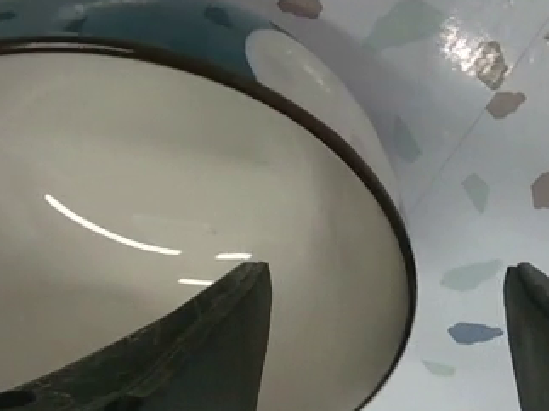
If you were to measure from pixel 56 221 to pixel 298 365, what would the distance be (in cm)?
7.4

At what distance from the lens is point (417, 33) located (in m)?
0.163

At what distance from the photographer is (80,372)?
9.3cm

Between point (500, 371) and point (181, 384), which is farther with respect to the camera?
point (500, 371)

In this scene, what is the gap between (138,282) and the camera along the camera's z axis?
0.199m

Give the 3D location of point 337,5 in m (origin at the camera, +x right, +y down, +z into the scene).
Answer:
(0.015, -0.048, 0.160)

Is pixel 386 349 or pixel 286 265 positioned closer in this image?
pixel 386 349

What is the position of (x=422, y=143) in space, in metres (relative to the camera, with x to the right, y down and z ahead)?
(0.041, -0.017, 0.183)

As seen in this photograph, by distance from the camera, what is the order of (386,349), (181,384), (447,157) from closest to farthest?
(181,384) < (386,349) < (447,157)

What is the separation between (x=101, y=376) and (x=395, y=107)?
0.112 m

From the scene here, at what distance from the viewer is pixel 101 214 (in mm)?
192

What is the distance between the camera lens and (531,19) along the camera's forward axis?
15.9 centimetres

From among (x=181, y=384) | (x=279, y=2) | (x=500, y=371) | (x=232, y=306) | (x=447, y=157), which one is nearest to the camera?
(x=181, y=384)

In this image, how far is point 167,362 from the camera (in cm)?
9.4

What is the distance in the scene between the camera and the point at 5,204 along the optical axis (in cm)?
17.7

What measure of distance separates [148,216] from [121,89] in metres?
0.039

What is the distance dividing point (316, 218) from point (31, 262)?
7.4 centimetres

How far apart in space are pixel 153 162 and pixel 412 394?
134 millimetres

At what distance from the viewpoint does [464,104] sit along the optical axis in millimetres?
175

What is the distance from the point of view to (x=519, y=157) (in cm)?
18.4

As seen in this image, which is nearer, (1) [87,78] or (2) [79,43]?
(2) [79,43]

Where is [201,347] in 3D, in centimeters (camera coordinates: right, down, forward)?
(-1.0, 2.1, 10.1)

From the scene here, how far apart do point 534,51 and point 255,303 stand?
9.6cm
